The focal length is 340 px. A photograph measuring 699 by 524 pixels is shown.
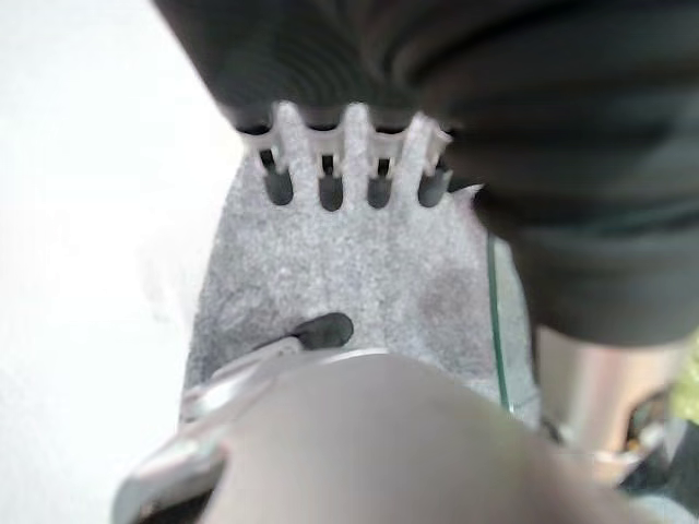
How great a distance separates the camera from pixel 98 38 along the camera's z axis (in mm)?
647

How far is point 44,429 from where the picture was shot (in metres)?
0.558

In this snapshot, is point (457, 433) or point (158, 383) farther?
point (158, 383)

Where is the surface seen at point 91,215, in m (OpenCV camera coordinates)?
(-0.473, -0.116, 0.610)

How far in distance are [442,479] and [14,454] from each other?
76.4cm

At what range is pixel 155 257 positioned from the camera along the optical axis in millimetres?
617

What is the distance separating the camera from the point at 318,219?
2.185 ft

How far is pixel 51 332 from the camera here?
1.894 ft

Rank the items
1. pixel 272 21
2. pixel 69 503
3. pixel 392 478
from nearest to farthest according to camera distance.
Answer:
pixel 272 21
pixel 392 478
pixel 69 503

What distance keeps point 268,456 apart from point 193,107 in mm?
725

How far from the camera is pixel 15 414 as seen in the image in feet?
1.817

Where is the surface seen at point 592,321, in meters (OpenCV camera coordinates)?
(0.046, 0.008, 0.068)

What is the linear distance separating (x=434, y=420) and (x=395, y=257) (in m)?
0.572

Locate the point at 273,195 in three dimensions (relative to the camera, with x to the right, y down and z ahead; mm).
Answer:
(-49, -49, 198)

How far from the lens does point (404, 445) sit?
0.114 meters

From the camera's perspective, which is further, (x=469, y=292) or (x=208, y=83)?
(x=469, y=292)

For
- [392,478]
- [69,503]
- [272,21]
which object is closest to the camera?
[272,21]

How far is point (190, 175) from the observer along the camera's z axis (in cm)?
64.3

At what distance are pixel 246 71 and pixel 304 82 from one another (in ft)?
0.035

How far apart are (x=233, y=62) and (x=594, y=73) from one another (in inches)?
2.18

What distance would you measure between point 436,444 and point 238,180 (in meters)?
0.645

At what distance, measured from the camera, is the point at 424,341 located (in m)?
0.674

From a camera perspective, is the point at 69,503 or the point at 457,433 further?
the point at 69,503
